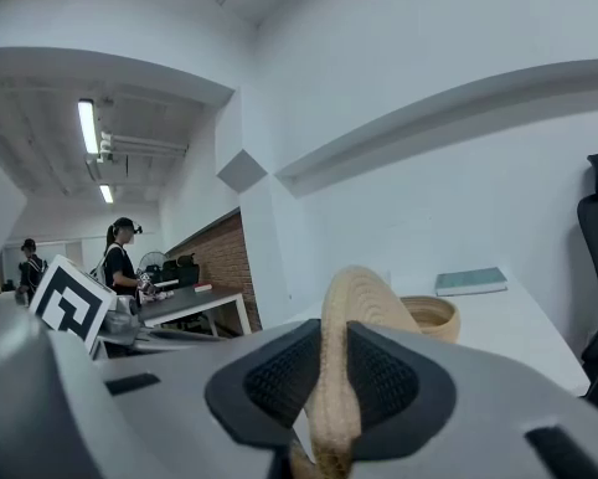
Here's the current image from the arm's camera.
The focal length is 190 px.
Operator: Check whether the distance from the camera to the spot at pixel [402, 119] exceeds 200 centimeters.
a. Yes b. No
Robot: b. No
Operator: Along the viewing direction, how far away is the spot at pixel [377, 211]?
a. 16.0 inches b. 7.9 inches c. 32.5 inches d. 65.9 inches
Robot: c. 32.5 inches
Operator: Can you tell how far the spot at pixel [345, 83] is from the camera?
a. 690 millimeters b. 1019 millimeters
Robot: a. 690 millimeters
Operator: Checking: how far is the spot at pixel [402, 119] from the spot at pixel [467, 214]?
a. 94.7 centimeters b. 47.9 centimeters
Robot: b. 47.9 centimeters
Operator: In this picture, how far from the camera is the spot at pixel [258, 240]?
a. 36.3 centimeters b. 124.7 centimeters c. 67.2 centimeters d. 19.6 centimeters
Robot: b. 124.7 centimeters
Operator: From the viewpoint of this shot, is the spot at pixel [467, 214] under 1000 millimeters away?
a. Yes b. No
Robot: a. Yes
